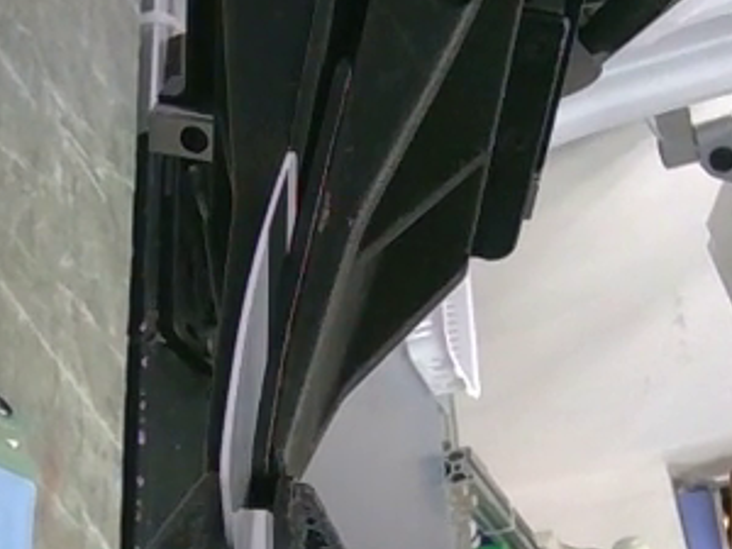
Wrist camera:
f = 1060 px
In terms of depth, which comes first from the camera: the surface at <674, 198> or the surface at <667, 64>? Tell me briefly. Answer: The surface at <667, 64>, it seems.
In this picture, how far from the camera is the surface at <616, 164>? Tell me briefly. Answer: Looks like 1.39 m.
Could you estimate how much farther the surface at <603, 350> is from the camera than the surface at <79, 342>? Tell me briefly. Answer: Around 1.45 m, I think.
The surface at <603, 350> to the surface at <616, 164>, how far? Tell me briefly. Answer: roughly 0.57 m
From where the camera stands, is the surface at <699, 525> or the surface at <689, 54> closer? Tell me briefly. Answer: The closer one is the surface at <689, 54>.
